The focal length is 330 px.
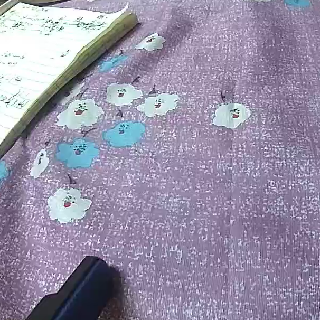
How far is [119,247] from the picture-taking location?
0.124 m

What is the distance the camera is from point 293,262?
10.4 centimetres

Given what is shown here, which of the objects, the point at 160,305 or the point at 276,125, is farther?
the point at 276,125

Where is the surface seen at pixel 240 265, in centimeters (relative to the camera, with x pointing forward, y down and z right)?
(10.9, 3.8, 2.7)

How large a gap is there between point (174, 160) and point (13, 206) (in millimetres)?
82

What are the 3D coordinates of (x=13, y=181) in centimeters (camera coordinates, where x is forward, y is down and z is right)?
(15.5, 1.0, -7.6)

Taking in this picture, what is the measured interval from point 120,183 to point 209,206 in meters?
0.041

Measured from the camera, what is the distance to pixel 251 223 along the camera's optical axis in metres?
0.115

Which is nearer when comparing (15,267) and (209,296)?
(209,296)

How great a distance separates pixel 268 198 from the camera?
0.390 ft

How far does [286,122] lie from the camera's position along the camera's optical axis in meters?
0.141

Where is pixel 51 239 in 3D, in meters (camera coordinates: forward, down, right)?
(0.133, 0.033, -0.048)

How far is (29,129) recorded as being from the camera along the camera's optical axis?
176 millimetres

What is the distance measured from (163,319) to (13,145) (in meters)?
0.121

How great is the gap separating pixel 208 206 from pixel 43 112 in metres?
0.115

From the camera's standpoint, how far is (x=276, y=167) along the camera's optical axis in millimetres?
126

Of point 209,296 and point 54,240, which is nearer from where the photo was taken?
point 209,296

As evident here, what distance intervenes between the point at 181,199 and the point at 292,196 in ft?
0.143

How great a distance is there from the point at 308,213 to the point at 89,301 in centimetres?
8.5

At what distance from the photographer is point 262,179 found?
0.124 meters

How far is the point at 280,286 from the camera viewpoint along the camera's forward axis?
0.332ft
